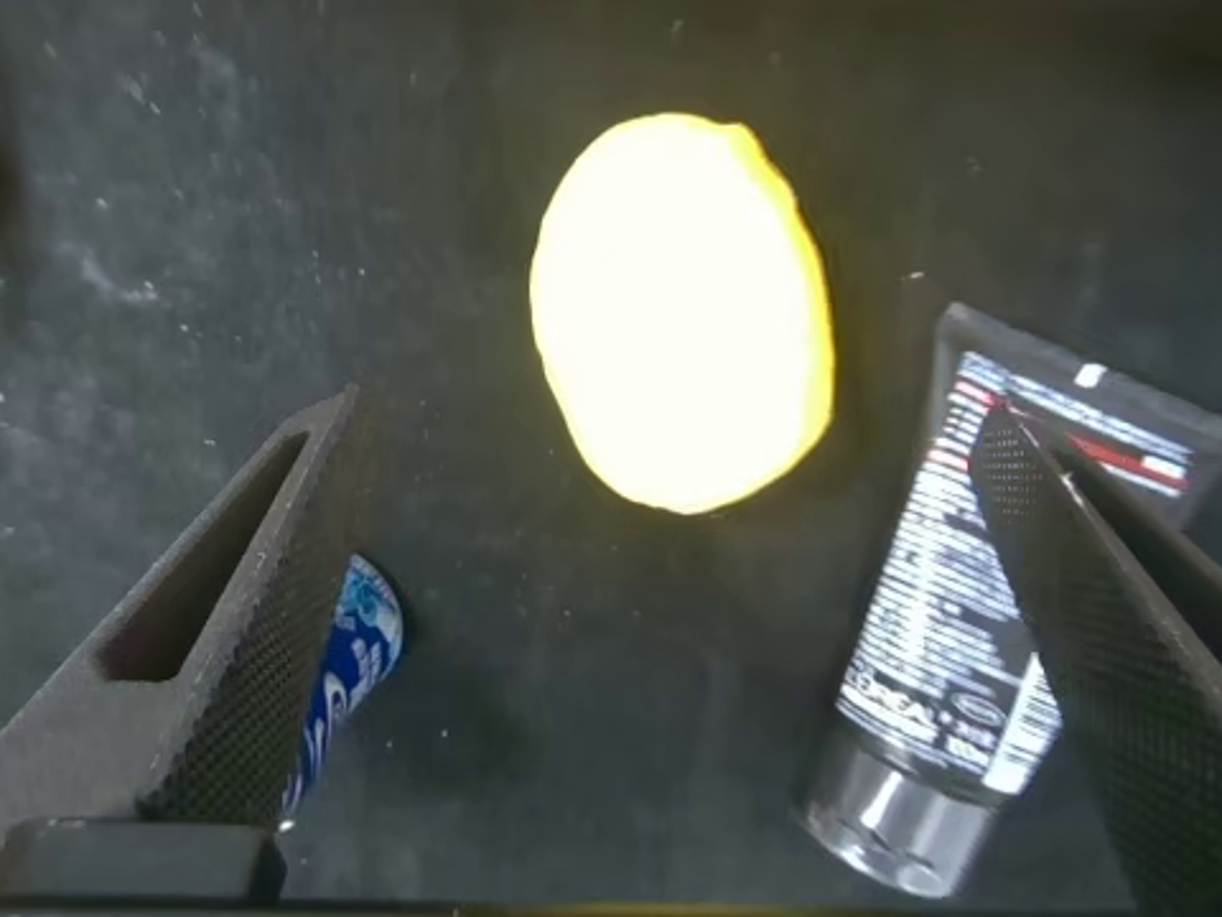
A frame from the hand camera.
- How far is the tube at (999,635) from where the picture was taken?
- approx. 183 mm
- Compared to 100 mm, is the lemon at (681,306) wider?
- nope
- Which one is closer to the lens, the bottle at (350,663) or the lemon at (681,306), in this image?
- the lemon
